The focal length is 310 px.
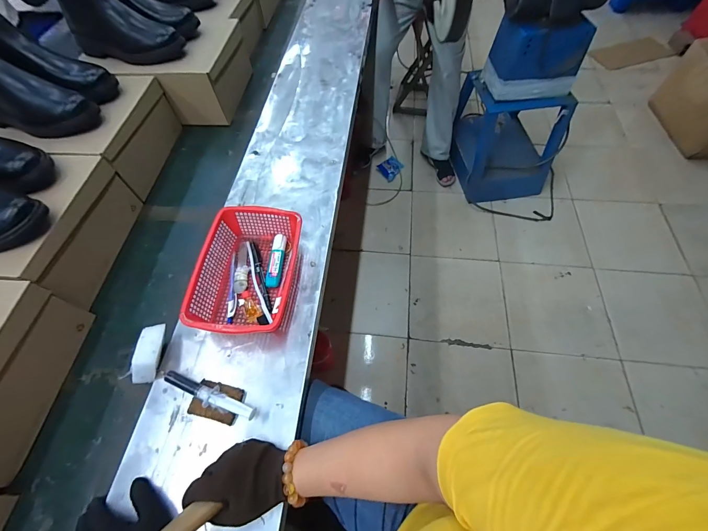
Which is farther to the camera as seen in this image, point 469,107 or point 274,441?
point 469,107

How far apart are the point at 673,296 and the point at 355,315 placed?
1347 mm

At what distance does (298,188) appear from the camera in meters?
0.67

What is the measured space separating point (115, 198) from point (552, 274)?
157.6cm

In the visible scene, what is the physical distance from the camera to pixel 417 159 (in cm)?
178.0

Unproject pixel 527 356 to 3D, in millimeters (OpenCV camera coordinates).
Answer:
(681, 357, 1231)

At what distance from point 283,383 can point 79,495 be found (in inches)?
11.72

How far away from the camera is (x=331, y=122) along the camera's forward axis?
779mm

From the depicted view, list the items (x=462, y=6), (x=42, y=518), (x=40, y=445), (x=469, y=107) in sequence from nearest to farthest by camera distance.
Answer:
(x=42, y=518) < (x=40, y=445) < (x=462, y=6) < (x=469, y=107)

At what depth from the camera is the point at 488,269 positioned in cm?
143.3

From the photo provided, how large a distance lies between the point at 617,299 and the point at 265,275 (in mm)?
1558

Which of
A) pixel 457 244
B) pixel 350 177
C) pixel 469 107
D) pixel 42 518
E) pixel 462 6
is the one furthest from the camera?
pixel 469 107

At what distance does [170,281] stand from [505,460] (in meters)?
0.59

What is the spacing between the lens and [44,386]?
483mm

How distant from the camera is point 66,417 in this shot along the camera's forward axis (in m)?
0.48

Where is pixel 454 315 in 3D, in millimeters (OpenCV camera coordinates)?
(427, 215, 1336)

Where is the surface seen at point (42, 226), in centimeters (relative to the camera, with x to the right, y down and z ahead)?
(-49.3, -6.2, 49.5)

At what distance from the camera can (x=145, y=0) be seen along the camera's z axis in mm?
699

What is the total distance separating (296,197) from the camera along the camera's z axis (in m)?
0.66

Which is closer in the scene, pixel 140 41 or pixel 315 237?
pixel 315 237

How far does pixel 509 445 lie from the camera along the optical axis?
20.8 centimetres

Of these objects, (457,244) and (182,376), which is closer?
(182,376)

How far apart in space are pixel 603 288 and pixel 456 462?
1.54m
